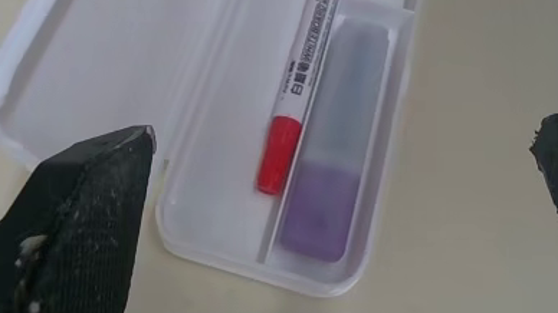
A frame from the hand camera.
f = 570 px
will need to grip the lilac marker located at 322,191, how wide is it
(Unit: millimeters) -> 28
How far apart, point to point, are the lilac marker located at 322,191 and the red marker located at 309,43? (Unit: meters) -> 0.068
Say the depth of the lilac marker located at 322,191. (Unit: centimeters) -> 23.5
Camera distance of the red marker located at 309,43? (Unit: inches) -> 10.2
